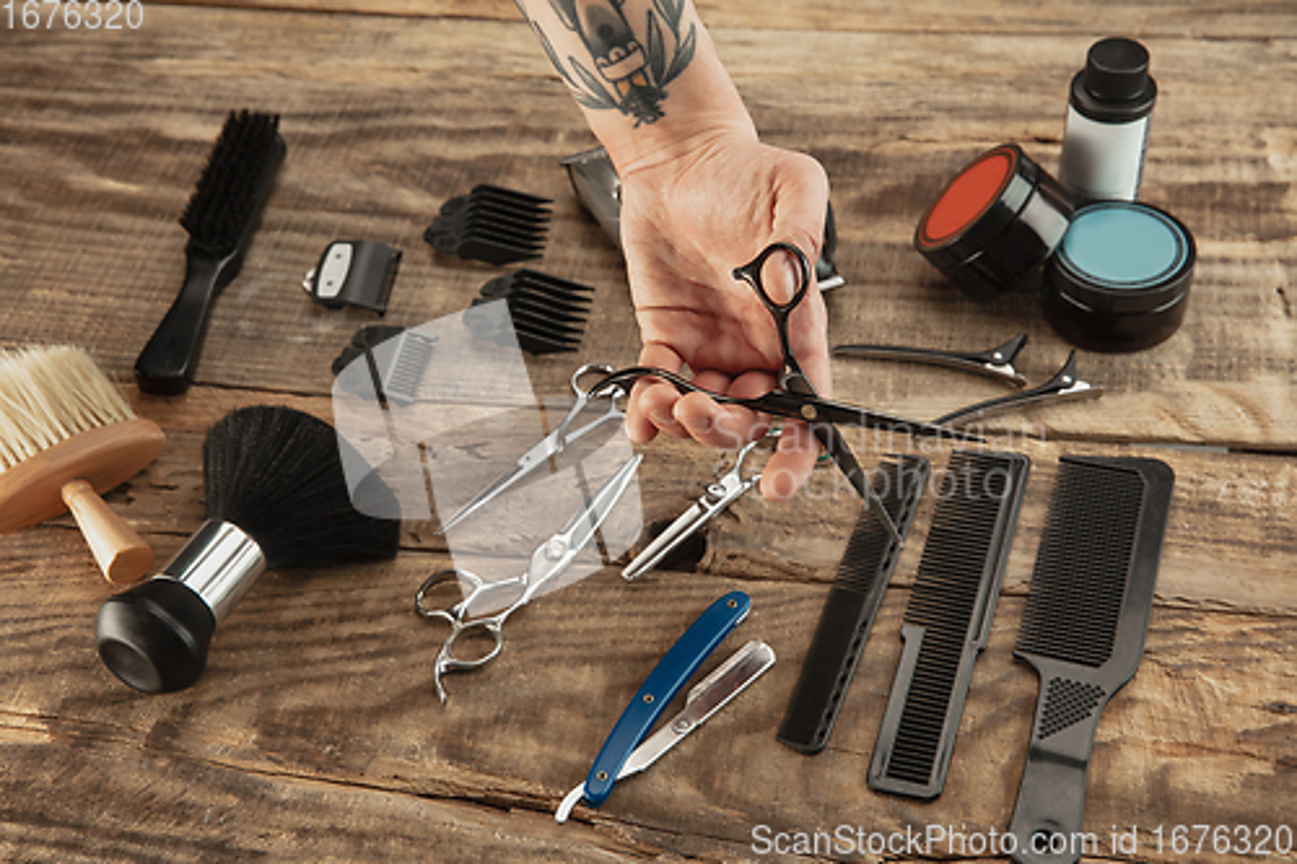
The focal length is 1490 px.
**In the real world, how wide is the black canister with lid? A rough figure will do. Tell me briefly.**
The black canister with lid measures 4 centimeters across.

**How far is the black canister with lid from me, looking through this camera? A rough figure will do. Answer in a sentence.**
In this image, the depth of the black canister with lid is roughly 80 centimeters.

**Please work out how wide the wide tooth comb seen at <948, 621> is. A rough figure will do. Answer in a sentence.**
Width-wise, the wide tooth comb seen at <948, 621> comes in at 4 centimeters.

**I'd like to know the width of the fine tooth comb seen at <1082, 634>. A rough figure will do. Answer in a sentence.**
To fit around the fine tooth comb seen at <1082, 634>, the fingers should spread 6 centimeters.

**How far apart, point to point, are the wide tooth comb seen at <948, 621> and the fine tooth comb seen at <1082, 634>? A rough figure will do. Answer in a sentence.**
The actual distance between the wide tooth comb seen at <948, 621> and the fine tooth comb seen at <1082, 634> is close to 6 centimeters.

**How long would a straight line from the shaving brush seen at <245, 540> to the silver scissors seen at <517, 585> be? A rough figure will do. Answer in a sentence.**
The vector from the shaving brush seen at <245, 540> to the silver scissors seen at <517, 585> has a length of 14 centimeters.

